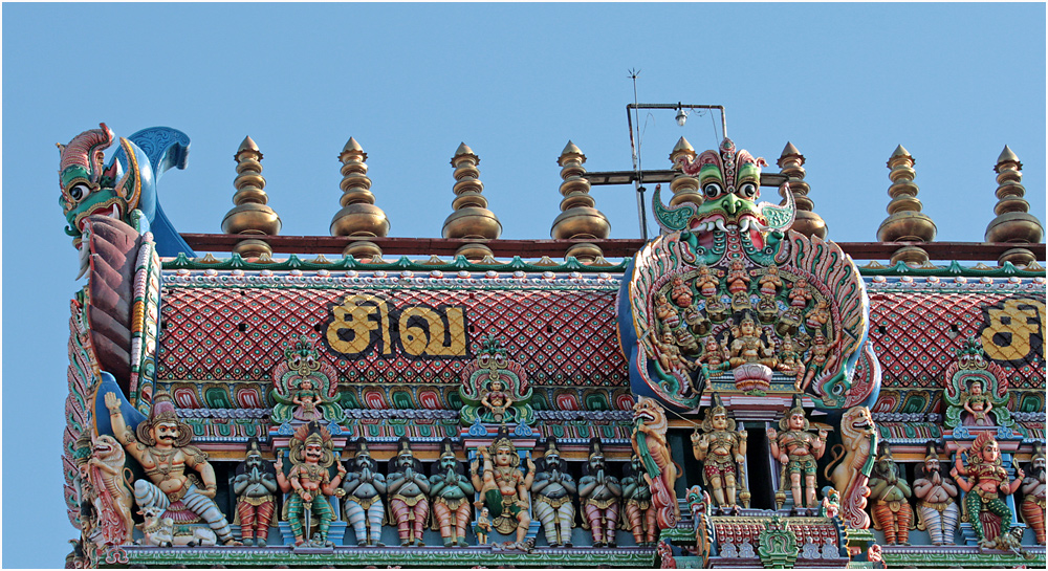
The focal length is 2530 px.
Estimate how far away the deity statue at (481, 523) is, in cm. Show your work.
Endpoints: (482, 507), (482, 545)
Physical size ≈ 36.3 cm
Size in pixels = 545 - 507 = 38 px
Depth = focal length * physical size / size in pixels = 2530 * 36.3 / 38 = 2416.8 cm
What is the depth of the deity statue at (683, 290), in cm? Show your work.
Endpoints: (680, 277), (680, 307)
Physical size ≈ 30.4 cm
Size in pixels = 307 - 277 = 30 px
Depth = focal length * physical size / size in pixels = 2530 * 30.4 / 30 = 2563.7 cm
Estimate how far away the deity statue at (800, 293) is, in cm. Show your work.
Endpoints: (800, 277), (800, 309)
Physical size ≈ 30.8 cm
Size in pixels = 309 - 277 = 32 px
Depth = focal length * physical size / size in pixels = 2530 * 30.8 / 32 = 2435.1 cm
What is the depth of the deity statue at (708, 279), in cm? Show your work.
Endpoints: (706, 265), (706, 297)
Physical size ≈ 32.0 cm
Size in pixels = 297 - 265 = 32 px
Depth = focal length * physical size / size in pixels = 2530 * 32.0 / 32 = 2530.0 cm
